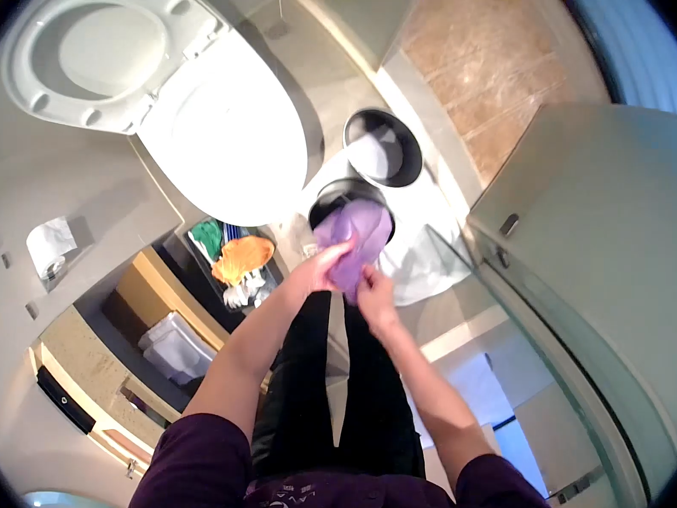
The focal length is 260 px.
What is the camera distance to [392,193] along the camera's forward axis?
0.921 metres

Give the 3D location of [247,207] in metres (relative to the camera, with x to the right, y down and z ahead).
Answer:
(-0.211, -0.110, 0.580)

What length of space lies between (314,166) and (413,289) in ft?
2.130

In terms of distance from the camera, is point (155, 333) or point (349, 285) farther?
point (155, 333)

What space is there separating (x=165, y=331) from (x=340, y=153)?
3.020ft

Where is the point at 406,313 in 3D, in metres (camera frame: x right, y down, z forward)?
(0.322, 0.283, 1.194)

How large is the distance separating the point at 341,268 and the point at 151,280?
2.401ft

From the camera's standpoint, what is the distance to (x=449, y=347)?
130.3cm

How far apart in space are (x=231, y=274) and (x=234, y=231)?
0.170 m

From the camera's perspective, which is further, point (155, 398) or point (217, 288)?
point (217, 288)

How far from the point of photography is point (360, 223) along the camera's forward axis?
1.837ft

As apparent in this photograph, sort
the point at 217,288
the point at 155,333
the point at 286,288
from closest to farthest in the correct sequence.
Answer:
the point at 286,288, the point at 155,333, the point at 217,288

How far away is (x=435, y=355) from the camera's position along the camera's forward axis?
133.7cm

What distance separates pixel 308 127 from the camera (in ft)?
2.790

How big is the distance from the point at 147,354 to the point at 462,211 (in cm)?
139.5

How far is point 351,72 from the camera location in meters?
0.748

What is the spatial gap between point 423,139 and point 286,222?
23.67 inches

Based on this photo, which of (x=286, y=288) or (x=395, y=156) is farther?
(x=395, y=156)

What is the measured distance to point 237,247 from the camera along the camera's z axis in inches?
34.22

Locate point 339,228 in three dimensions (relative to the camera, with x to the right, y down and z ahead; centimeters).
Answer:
(0.3, -5.8, 59.3)

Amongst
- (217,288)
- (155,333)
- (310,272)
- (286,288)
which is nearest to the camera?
(286,288)

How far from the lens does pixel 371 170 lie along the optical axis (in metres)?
0.919

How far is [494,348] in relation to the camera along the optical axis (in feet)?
3.886
